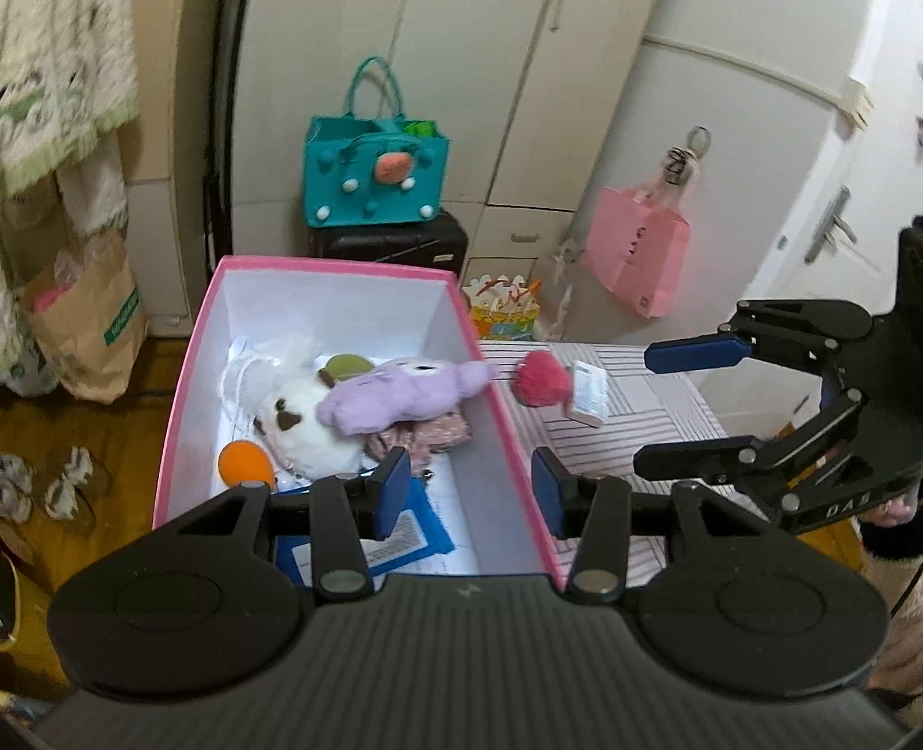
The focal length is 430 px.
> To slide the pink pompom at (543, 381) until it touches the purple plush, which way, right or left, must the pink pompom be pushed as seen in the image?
Left.
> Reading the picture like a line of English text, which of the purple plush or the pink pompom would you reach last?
The pink pompom.
